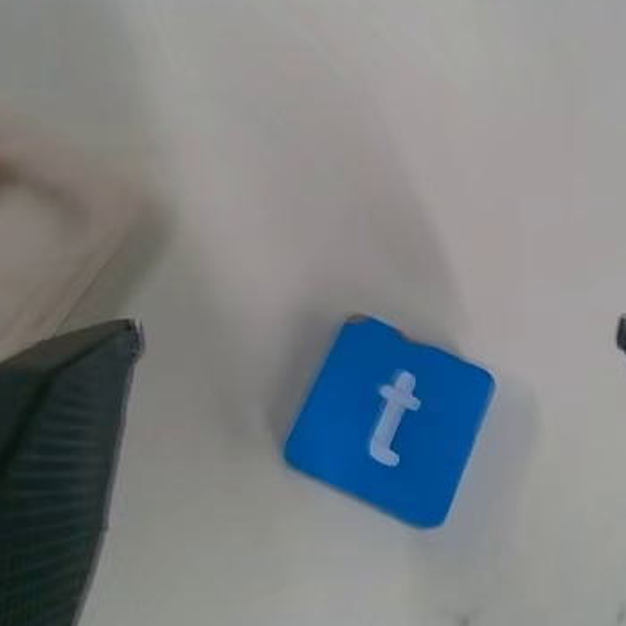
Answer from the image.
> How far is the small flat blue square block @ [389, 420] from where the picture was taken, in metres? Roughly is fine.
0.13
> open gripper how much for the small flat blue square block @ [389, 420], in metres? Roughly is fine.
0.03
